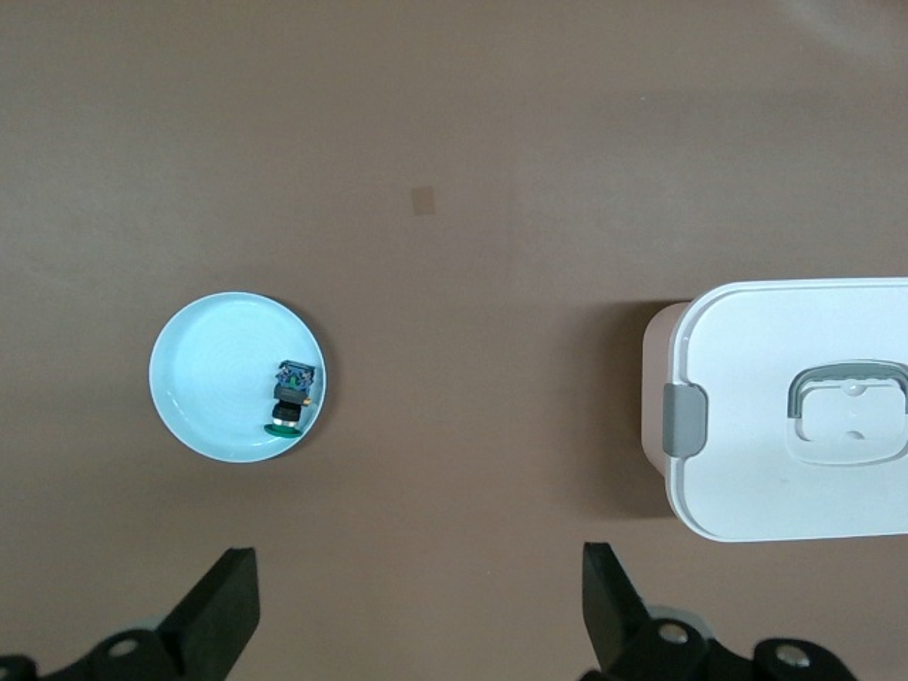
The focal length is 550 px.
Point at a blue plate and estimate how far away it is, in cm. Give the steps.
Position in the image: (219, 353)
Edges: (237, 292), (237, 461)
Size in pixels = 461 − 292 = 169 px
Real size ≈ 18.4 cm
Depth = focal length × real size / size in pixels = 550 × 18.4 / 169 = 59.9 cm
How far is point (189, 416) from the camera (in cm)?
60.4
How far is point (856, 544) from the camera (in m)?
0.67
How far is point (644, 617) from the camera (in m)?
0.12
